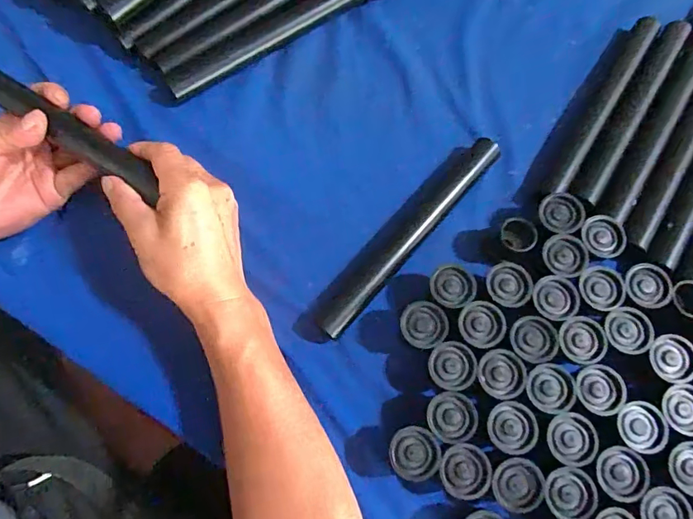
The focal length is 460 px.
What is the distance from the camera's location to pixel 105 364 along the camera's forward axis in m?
0.378

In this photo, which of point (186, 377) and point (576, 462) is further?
point (186, 377)

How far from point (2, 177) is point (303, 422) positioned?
299 millimetres

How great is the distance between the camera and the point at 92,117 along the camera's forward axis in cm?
35.4

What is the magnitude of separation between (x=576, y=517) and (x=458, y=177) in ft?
0.875

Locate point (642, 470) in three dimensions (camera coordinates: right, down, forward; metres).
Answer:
(0.204, 0.146, 0.320)

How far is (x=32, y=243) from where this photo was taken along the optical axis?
388 millimetres

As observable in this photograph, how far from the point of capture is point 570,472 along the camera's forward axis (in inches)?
12.57

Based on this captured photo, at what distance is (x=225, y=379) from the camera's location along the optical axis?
30.7 centimetres

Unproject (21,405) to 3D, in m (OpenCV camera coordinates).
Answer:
(-0.321, 0.145, 0.455)

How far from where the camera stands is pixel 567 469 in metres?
0.320

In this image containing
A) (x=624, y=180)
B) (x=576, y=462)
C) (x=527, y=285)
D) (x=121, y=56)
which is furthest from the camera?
(x=121, y=56)

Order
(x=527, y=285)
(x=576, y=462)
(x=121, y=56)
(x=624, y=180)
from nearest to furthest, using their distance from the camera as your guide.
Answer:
(x=576, y=462) → (x=527, y=285) → (x=624, y=180) → (x=121, y=56)

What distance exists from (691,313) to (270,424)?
0.324 meters

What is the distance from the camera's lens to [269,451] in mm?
291

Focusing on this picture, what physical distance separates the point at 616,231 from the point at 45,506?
1.734ft

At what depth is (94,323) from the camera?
0.387 m

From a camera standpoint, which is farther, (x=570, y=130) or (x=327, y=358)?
(x=570, y=130)

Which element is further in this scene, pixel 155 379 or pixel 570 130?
pixel 570 130

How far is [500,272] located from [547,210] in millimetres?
68

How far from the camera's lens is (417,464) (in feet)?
1.056

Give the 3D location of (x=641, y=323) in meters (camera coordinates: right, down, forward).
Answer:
(0.223, 0.048, 0.352)

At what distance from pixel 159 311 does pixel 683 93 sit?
0.500 metres
